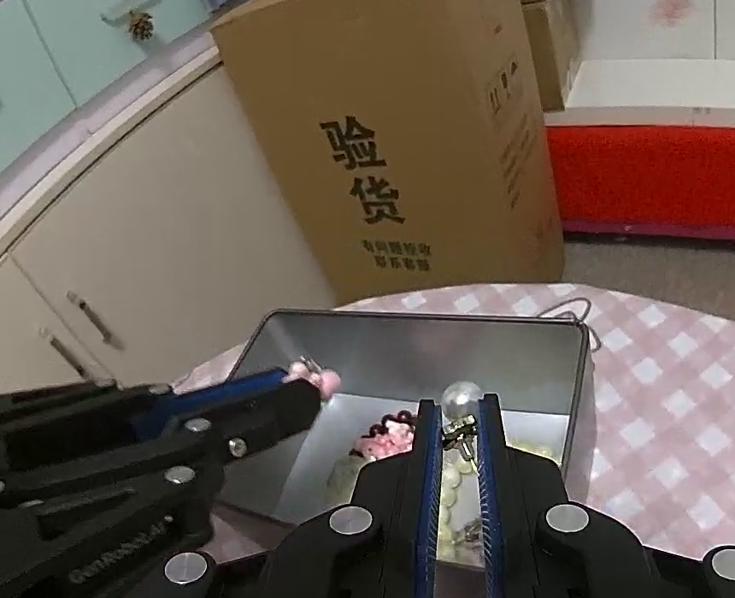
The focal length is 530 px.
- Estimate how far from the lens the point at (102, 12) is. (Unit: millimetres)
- 749 millimeters
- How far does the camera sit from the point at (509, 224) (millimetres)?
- 882 millimeters
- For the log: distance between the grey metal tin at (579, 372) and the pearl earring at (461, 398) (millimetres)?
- 56 millimeters
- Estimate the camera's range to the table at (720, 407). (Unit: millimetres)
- 191 millimeters
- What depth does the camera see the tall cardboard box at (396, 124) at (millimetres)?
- 798 millimeters
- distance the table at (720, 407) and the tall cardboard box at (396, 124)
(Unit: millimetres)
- 696 millimeters
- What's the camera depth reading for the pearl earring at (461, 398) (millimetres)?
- 125 millimeters
